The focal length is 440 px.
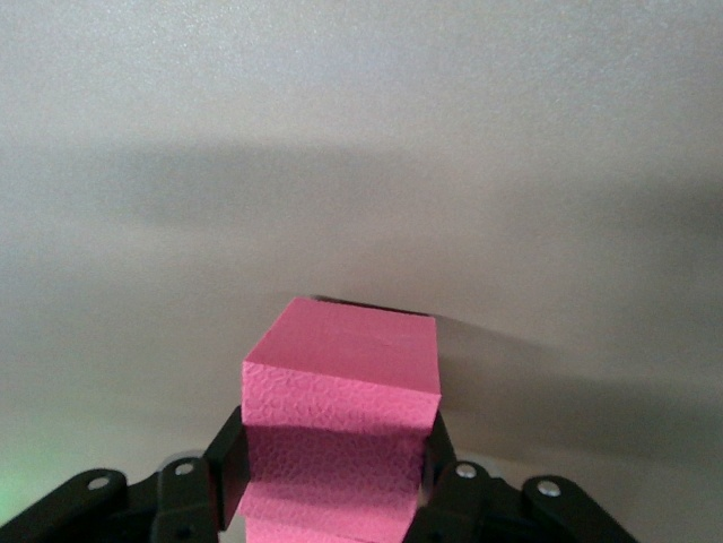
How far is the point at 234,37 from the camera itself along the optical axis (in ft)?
0.523

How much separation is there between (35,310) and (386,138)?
7.94 inches

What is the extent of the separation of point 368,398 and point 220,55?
13.5 centimetres

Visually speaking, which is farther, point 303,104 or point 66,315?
point 66,315

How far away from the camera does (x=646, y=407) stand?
179 mm

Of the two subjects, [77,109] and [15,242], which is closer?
[77,109]

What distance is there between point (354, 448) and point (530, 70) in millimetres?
136

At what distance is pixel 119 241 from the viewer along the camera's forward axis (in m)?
0.200

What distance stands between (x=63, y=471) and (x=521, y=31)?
0.333 m

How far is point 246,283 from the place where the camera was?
19.5 centimetres

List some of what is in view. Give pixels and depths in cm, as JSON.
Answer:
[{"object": "pink block", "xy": [340, 424], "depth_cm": 13.4}]

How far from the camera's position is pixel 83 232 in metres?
0.202

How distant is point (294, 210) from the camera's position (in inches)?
7.03

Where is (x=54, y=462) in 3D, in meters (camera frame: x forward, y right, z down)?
(0.265, -0.190, 0.113)

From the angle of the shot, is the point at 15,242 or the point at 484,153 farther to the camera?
the point at 15,242

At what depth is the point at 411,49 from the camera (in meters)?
0.149

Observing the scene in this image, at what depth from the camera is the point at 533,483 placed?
109 mm

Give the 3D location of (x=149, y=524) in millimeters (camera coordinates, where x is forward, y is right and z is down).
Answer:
(104, -52, 59)
